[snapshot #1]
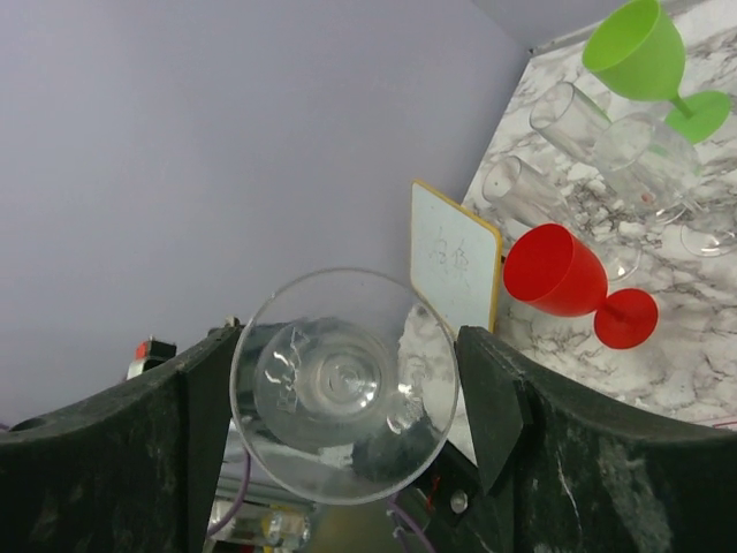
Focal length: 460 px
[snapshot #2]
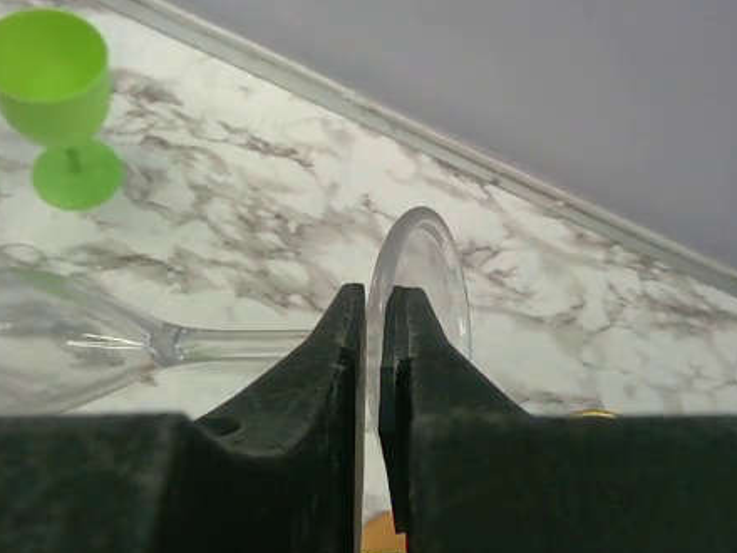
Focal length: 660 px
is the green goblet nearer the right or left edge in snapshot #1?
Right
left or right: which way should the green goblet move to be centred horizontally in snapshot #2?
Right
